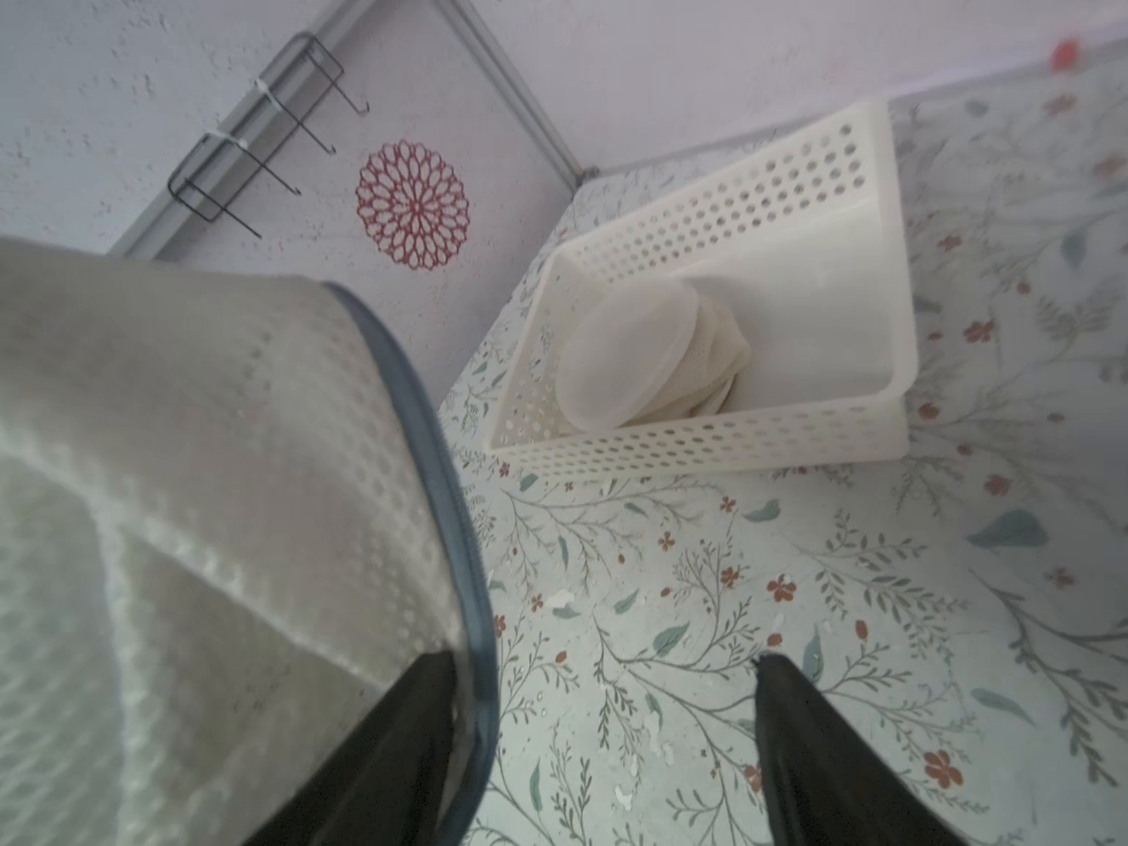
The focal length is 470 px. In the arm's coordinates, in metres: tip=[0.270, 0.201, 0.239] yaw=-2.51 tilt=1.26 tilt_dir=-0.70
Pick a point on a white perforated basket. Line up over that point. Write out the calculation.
White perforated basket: pixel (783, 233)
Spot straight below the gripper: (867, 790)
Offset right in the image ≈ 0.062 m (measured in the arm's xy plane; from this camera angle, the point appears left of the landing spot)
Offset up in the image ≈ 0.395 m
Image right, in the arm's axes = (cos(yaw), sin(yaw)) = (cos(-2.51), sin(-2.51)) = (-0.807, -0.590)
Image up, in the arm's axes = (-sin(yaw), cos(yaw)) = (0.590, -0.807)
Move = offset right × image right + offset up × image up = 0.062 × (-0.807, -0.590) + 0.395 × (0.590, -0.807) = (0.183, -0.355) m
Target = tip + move = (0.270, 0.201) + (0.183, -0.355) = (0.453, -0.154) m
Length of the move = √(0.183² + (-0.355)²) = 0.399 m
Lined up before moving (within 0.02 m)? 0.399 ≥ 0.02, so no
